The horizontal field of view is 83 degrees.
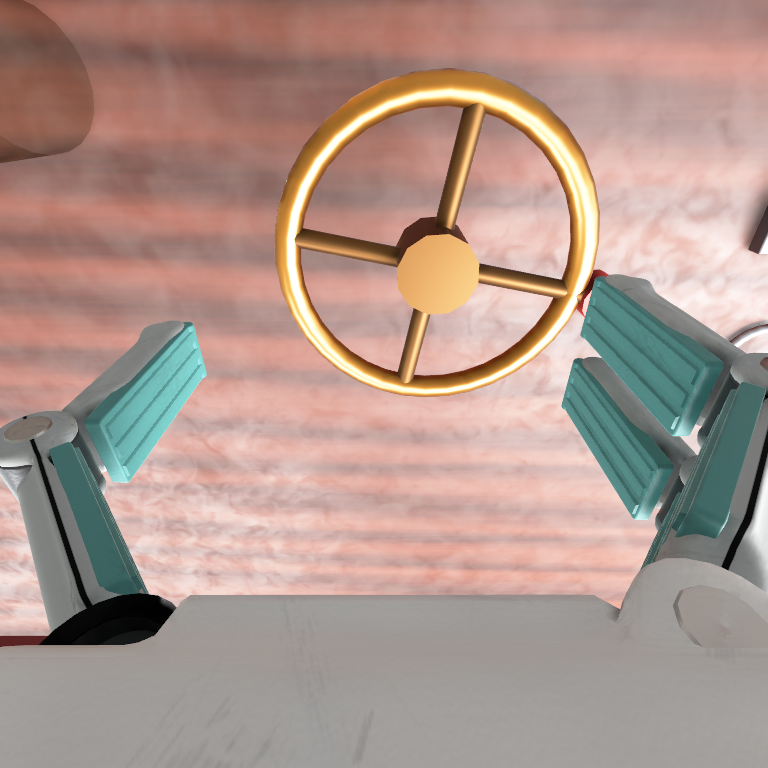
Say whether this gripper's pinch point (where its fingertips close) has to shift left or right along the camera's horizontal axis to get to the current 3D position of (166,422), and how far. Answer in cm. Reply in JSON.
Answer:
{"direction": "left", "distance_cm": 5.8}

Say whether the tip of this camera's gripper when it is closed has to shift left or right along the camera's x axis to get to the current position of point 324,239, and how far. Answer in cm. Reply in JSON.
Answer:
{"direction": "left", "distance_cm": 3.6}

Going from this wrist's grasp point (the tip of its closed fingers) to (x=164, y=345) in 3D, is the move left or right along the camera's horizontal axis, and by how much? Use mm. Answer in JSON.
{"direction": "left", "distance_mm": 60}

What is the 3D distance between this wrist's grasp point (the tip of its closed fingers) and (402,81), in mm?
161

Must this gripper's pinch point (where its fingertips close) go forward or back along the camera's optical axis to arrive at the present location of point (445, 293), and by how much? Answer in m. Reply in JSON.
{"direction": "forward", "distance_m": 0.124}

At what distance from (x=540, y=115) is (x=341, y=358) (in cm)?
17.7

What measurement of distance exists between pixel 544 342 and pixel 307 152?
18.4 centimetres

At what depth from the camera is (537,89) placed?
32.6 centimetres

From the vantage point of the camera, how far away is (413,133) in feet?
1.121

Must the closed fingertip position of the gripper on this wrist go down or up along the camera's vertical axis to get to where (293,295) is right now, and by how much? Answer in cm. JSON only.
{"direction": "up", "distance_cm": 4.5}

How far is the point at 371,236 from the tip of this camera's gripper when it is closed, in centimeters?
28.2

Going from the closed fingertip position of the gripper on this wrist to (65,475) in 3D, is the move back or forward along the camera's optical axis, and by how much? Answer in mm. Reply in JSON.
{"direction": "back", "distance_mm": 55}

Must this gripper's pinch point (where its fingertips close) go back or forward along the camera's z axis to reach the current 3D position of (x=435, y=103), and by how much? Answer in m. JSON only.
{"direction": "forward", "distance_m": 0.088}

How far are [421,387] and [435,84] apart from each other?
0.177 m

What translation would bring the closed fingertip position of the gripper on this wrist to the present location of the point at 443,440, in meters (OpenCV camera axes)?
(0.069, 0.077, 0.383)

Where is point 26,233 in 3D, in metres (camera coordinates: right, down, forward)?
(-0.317, -0.134, 0.384)

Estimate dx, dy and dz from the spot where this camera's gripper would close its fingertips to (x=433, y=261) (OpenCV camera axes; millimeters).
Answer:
(27, -59, 114)

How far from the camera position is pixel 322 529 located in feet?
1.972

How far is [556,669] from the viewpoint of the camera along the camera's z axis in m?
0.034

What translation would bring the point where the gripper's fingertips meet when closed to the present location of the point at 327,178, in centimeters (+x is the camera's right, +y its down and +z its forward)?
(-4.8, -16.1, 22.9)
